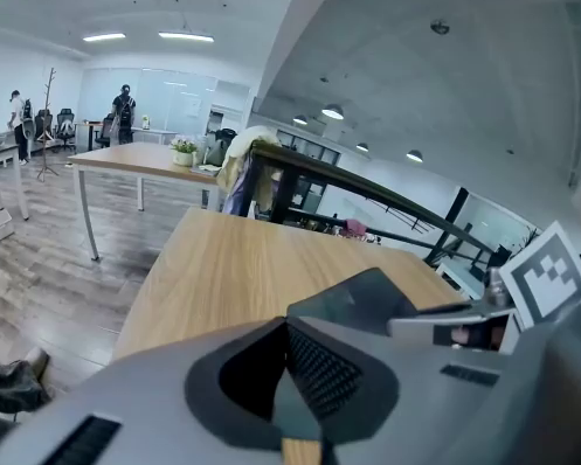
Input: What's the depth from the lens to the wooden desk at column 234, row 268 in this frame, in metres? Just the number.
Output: 0.36
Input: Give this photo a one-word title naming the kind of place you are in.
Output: Office
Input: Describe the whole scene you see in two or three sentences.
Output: I'm at a light wood tabletop in a large, bright room with a grey wood-look floor, and my gripper fills the bottom of the view. A dark railing with pale cloth draped over its end runs beside the table, and another table behind holds a small pot of flowers. Two people are standing in the background at the left, near some chairs and a coat stand.
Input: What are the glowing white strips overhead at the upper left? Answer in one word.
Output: Lights
